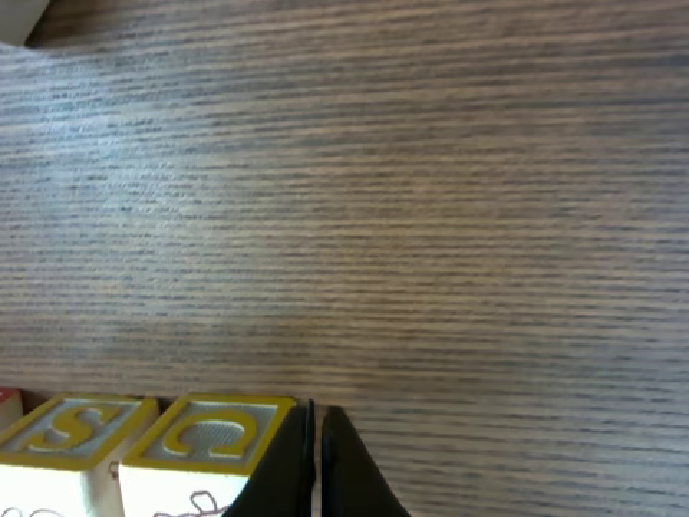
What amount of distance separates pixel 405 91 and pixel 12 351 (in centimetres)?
12.0

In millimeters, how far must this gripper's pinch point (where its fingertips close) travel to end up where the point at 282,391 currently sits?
19

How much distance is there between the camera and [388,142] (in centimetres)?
9.7

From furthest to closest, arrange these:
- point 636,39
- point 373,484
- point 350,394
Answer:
1. point 350,394
2. point 636,39
3. point 373,484

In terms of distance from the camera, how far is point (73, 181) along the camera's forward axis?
107 millimetres

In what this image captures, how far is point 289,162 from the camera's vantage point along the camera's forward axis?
0.10 meters

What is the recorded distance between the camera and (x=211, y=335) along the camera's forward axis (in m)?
0.11

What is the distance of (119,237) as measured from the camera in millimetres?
108

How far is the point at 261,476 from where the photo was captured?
0.06 meters

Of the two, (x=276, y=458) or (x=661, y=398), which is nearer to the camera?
(x=276, y=458)

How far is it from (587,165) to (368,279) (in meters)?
0.05

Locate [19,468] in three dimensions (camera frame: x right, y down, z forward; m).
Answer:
(-0.065, 0.042, 0.089)

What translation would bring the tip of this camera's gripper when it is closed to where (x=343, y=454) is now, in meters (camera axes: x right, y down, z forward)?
(0.006, -0.005, -0.024)

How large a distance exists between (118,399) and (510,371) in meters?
0.10

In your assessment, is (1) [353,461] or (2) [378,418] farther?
(2) [378,418]

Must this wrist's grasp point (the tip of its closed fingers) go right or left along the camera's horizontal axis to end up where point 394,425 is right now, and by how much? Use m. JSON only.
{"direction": "right", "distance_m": 0.017}

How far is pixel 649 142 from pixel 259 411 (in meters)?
0.10

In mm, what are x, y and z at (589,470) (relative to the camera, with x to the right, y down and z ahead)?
(54, 47, 106)

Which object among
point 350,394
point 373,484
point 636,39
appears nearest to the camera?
point 373,484

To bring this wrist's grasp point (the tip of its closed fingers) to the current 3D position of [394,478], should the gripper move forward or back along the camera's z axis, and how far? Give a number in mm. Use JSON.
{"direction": "forward", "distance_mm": 18}

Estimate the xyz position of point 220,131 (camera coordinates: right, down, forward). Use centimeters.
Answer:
(-2.7, -2.8, 10.0)

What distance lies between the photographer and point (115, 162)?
105mm

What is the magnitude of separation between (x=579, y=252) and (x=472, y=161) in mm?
28

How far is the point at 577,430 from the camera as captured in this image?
10.4cm

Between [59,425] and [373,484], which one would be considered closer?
[373,484]

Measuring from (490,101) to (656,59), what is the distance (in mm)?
30

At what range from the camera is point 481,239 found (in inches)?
3.88
